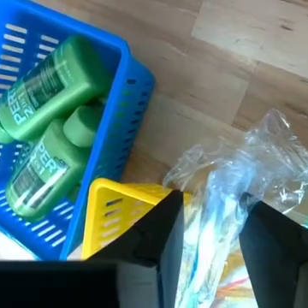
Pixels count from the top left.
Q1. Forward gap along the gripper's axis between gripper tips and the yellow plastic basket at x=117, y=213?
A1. 48mm

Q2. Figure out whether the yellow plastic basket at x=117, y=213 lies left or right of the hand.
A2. left

